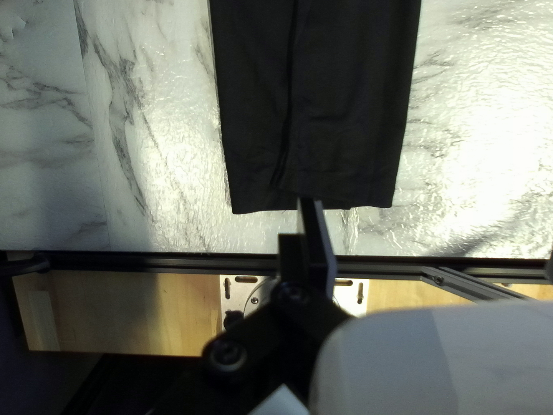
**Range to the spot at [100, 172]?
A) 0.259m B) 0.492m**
B

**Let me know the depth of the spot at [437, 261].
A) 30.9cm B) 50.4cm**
B

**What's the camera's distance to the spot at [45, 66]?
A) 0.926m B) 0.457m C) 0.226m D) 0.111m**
B

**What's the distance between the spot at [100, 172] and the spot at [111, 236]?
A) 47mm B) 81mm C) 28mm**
B

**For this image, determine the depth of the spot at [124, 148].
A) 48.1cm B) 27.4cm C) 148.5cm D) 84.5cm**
A

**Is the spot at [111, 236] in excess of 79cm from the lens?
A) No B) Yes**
A

